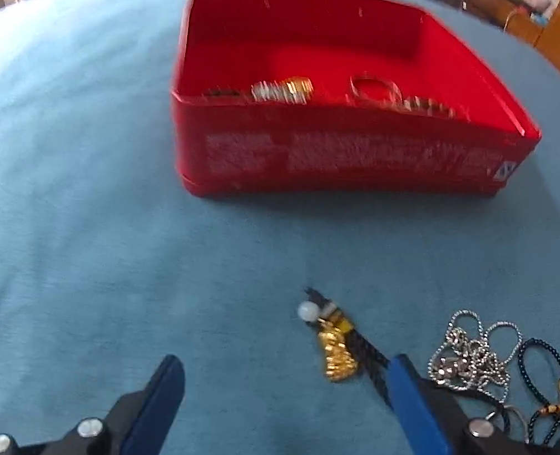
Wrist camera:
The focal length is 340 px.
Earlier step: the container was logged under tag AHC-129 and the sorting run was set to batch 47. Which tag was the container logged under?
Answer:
AHC-129
Estimate how far from the lens the red box located at (x=356, y=155) is.
Answer:
Roughly 19.0 centimeters
How far is it from the red box located at (x=356, y=155) over to pixel (x=161, y=281)?
Answer:
Roughly 12.7 centimeters
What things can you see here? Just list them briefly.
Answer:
Red container, silver beaded chain, dark cord with gold charm, dark beaded strand, blue cloth, gripper fingers
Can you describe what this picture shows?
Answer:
A gripper reaches over a blue cloth where jewellery lies near an open red container with more jewellery-like pieces inside.
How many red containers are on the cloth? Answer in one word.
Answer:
One
What's the straight distance from pixel (x=456, y=381) over to pixel (x=496, y=250)?
Answer:
Roughly 10.7 centimeters
